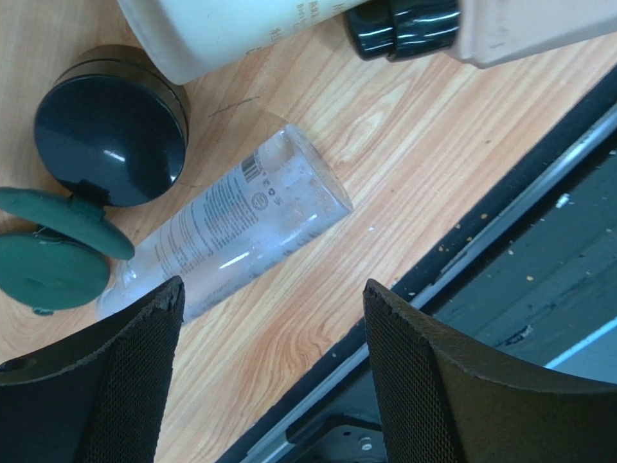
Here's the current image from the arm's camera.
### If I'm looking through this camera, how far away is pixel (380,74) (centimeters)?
Approximately 16.0 centimeters

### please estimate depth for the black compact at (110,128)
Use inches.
Approximately 4.7 inches

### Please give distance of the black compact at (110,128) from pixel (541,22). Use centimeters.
Approximately 13.0 centimeters

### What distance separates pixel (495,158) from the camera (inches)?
Approximately 7.7 inches

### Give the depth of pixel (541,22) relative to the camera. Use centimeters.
Approximately 12.7 centimeters

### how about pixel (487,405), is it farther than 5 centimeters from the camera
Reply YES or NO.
YES

